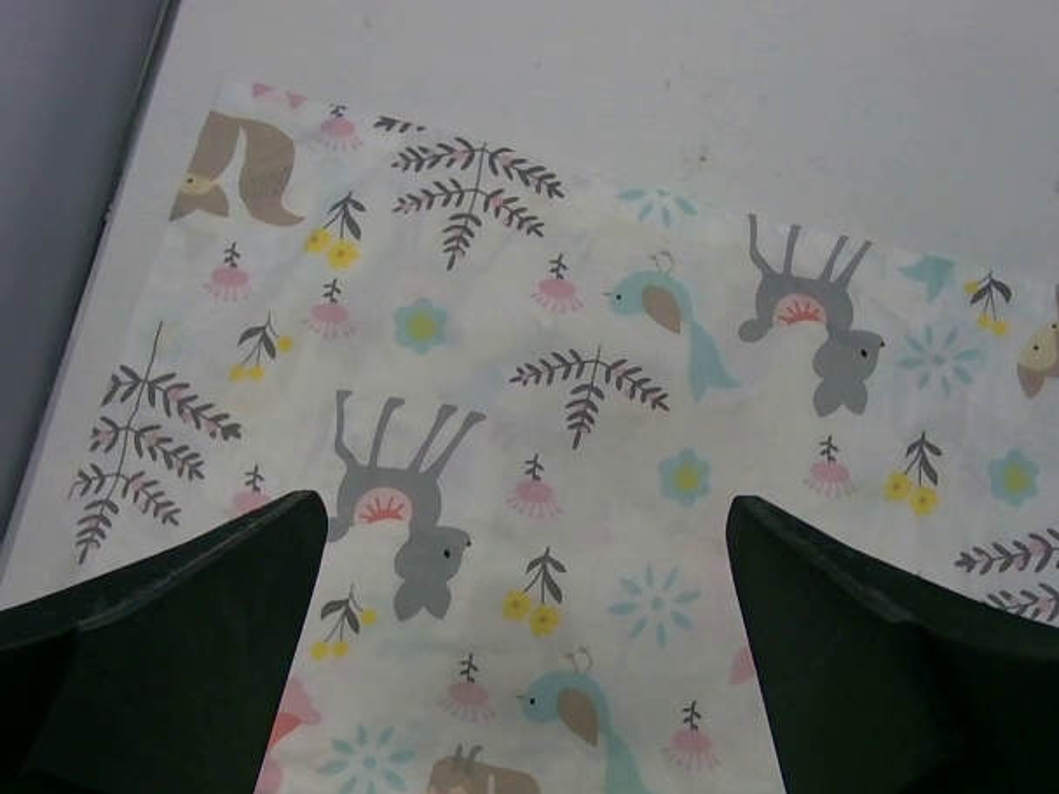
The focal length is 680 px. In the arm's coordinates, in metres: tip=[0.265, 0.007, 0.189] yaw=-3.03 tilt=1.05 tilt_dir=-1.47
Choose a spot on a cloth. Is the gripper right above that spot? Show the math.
Cloth: pixel (529, 367)
Where the gripper would land: (527, 528)
Gap right in the image ≈ 0.000 m
Gap up in the image ≈ 0.077 m
Image right, in the arm's axes = (cos(yaw), sin(yaw)) = (cos(-3.03), sin(-3.03)) = (-0.994, -0.111)
Image up, in the arm's axes = (-sin(yaw), cos(yaw)) = (0.111, -0.994)
Move = gap right × image right + gap up × image up = 0.000 × (-0.994, -0.111) + 0.077 × (0.111, -0.994) = (0.009, -0.077) m
Goal = tip + move = (0.265, 0.007) + (0.009, -0.077) = (0.274, -0.070) m
Distance to move = √(0.009² + (-0.077)²) = 0.078 m
Lined up (within 0.02 m)? 0.078 ≥ 0.02, so no
